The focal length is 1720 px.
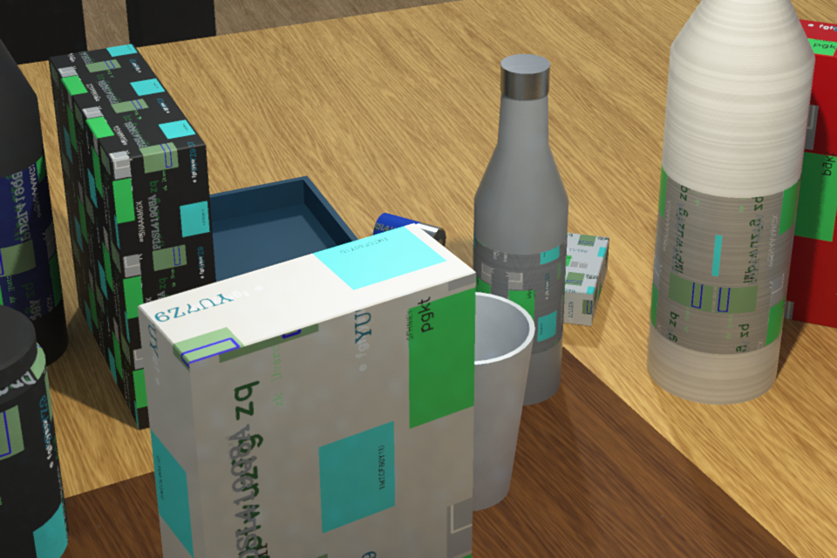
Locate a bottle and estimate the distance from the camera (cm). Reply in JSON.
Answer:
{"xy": [525, 219], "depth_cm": 106.6}

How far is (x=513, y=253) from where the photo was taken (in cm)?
107.8

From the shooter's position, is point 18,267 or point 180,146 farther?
point 18,267

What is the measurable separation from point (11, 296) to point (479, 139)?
0.487 metres

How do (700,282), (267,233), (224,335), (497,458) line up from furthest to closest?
(267,233) → (700,282) → (497,458) → (224,335)

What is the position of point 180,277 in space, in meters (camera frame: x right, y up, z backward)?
(-0.149, 0.001, -1.076)

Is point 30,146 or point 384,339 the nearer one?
point 384,339

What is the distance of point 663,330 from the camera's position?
113.8cm

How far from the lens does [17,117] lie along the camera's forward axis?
1.091m

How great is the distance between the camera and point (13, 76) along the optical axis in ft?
3.587

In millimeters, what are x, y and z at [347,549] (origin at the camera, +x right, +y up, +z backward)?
(-36, -139, -885)

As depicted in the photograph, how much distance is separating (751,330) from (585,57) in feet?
1.897

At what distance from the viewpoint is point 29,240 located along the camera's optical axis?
1.133 meters

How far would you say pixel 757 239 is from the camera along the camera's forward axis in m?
1.079

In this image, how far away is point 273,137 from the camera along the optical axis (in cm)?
149.0

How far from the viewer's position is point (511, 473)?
3.450 feet

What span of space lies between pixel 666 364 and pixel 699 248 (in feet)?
0.317

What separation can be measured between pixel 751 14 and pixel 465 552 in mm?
360
